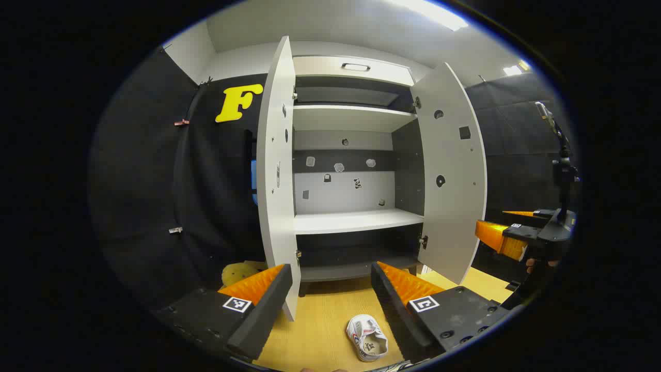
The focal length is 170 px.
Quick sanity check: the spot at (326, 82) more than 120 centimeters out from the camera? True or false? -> False.
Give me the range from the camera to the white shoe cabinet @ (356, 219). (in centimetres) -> 58.6 centimeters.
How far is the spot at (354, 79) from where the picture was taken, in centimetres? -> 48.7 centimeters.
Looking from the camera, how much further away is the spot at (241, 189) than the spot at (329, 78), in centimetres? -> 26.6 centimeters.
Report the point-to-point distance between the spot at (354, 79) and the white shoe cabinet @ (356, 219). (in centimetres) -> 60.4 centimeters.
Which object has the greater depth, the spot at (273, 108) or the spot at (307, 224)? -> The spot at (307, 224).
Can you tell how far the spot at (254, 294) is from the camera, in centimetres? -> 8.7 centimeters.
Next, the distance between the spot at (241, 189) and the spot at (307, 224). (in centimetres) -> 44.0 centimeters.
